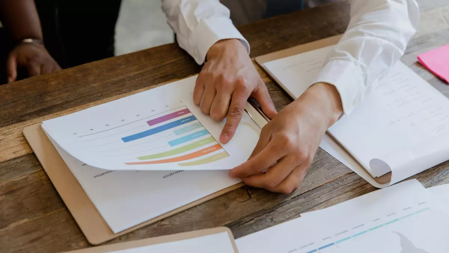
What's the z-distance of the white paper near <150, 137> from the camera (inches)? No need to be exact. Leave out the unit.
31
Roughly how long would you say the white paper near <150, 137> is (inches)? No need to be exact. Leave out the unit.
11
I want to know how far the shirt cuff near <213, 36> is from the white paper near <150, 137>. [inches] No need to be exact. Leave out the unit.
9
